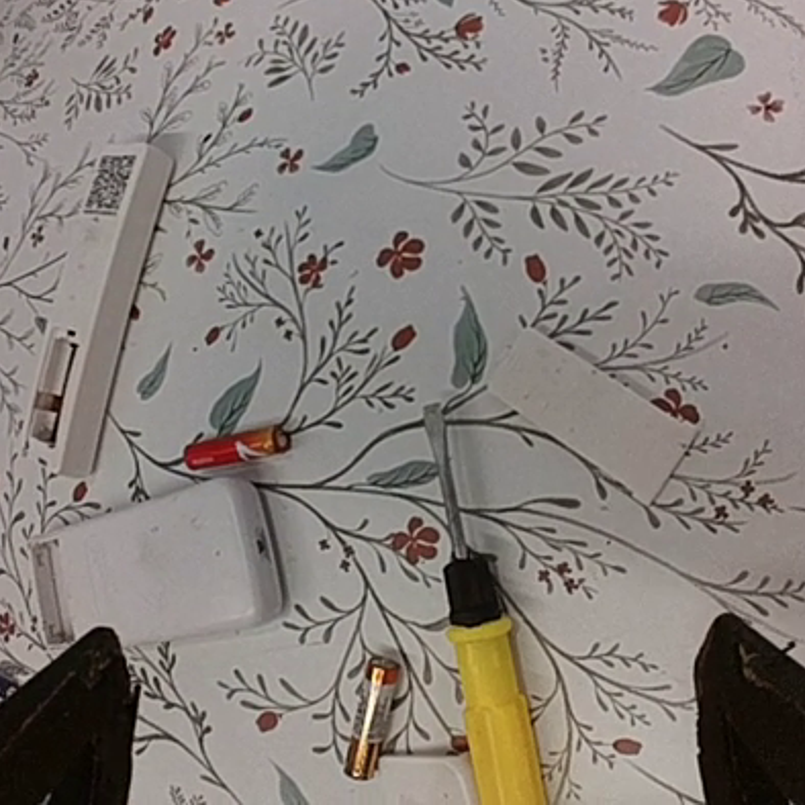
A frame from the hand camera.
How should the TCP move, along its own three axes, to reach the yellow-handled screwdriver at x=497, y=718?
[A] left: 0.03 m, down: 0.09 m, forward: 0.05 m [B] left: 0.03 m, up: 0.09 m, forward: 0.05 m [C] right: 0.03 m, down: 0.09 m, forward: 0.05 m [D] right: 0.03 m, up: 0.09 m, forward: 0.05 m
C
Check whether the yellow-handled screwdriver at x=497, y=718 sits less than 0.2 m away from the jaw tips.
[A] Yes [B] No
A
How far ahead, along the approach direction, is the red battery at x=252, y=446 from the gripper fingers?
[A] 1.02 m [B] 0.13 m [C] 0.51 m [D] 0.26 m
B
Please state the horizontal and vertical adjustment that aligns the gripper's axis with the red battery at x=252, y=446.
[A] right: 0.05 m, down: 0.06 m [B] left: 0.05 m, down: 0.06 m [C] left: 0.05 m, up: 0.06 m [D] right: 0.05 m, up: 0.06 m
B
